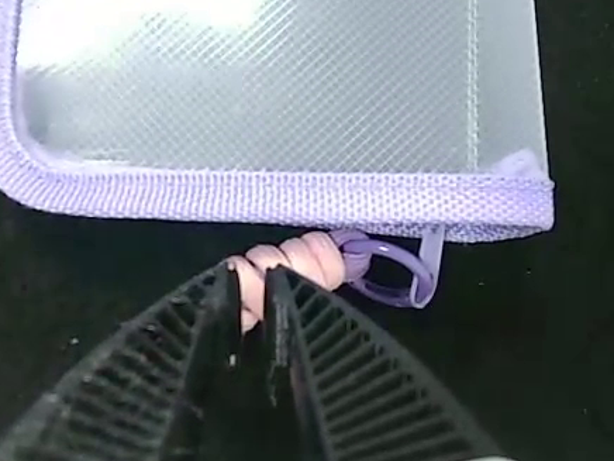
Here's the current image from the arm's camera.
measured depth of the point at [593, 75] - 18.4 cm
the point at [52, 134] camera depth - 15.3 cm
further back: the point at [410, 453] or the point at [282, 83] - the point at [282, 83]
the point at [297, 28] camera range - 17.0 cm
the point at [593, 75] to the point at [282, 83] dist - 9.0 cm
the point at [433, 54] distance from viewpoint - 17.5 cm
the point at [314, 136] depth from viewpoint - 16.6 cm
